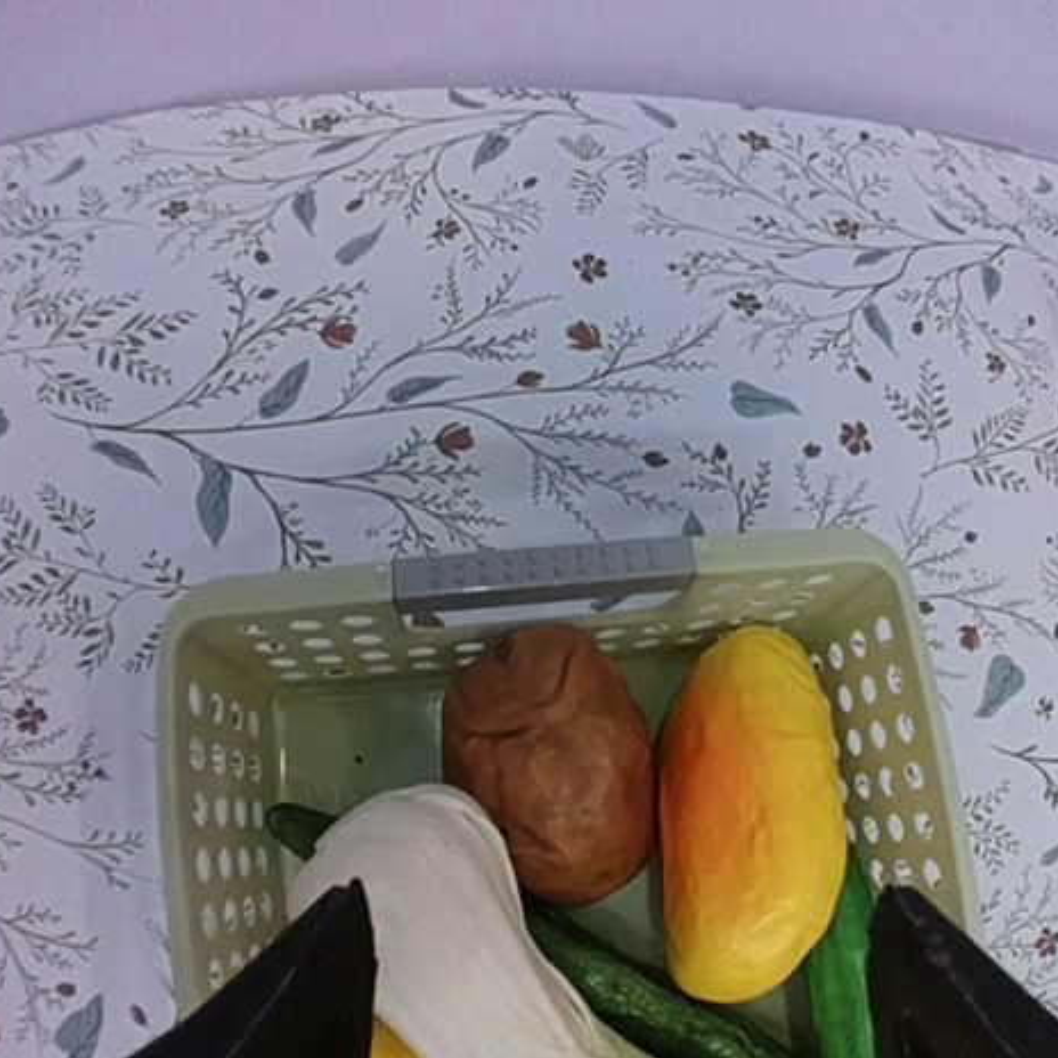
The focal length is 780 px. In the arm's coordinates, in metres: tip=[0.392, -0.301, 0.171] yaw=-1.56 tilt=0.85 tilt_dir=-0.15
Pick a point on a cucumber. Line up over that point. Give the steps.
Cucumber: at (837, 986)
Where the gripper would land: (547, 881)
Error right in the picture ≈ 0.092 m
Error up in the picture ≈ -0.039 m
Picture right, in the arm's axes = (cos(yaw), sin(yaw)) = (cos(-1.56), sin(-1.56)) = (0.011, -1.000)
Picture up, in the arm's axes = (-sin(yaw), cos(yaw)) = (1.000, 0.011)
Move = error right · picture right + error up · picture up = 0.092 · (0.011, -1.000) + (-0.039) · (1.000, 0.011) = (-0.038, -0.092) m
Goal = tip + move = (0.392, -0.301) + (-0.038, -0.092) = (0.354, -0.393) m
Length of the move = √((-0.038)² + (-0.092)²) = 0.100 m
Lined up already (within 0.02 m)? 0.100 ≥ 0.02, so no
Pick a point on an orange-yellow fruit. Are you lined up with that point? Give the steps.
Orange-yellow fruit: at (751, 815)
Where the gripper would land: (547, 881)
Error right in the picture ≈ 0.055 m
Error up in the picture ≈ 0.018 m
Picture right, in the arm's axes = (cos(yaw), sin(yaw)) = (cos(-1.56), sin(-1.56)) = (0.011, -1.000)
Picture up, in the arm's axes = (-sin(yaw), cos(yaw)) = (1.000, 0.011)
Move = error right · picture right + error up · picture up = 0.055 · (0.011, -1.000) + 0.018 · (1.000, 0.011) = (0.019, -0.055) m
Goal = tip + move = (0.392, -0.301) + (0.019, -0.055) = (0.411, -0.356) m
Length of the move = √(0.019² + (-0.055)²) = 0.058 m
Lined up (within 0.02 m)? 0.058 ≥ 0.02, so no
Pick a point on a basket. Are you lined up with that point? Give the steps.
Basket: at (304, 682)
Where the gripper would land: (547, 881)
Error right in the picture ≈ -0.080 m
Error up in the picture ≈ 0.060 m
Picture right, in the arm's axes = (cos(yaw), sin(yaw)) = (cos(-1.56), sin(-1.56)) = (0.011, -1.000)
Picture up, in the arm's axes = (-sin(yaw), cos(yaw)) = (1.000, 0.011)
Move = error right · picture right + error up · picture up = -0.080 · (0.011, -1.000) + 0.060 · (1.000, 0.011) = (0.059, 0.081) m
Goal = tip + move = (0.392, -0.301) + (0.059, 0.081) = (0.451, -0.220) m
Length of the move = √(0.059² + 0.081²) = 0.100 m
Lined up (within 0.02 m)? 0.100 ≥ 0.02, so no
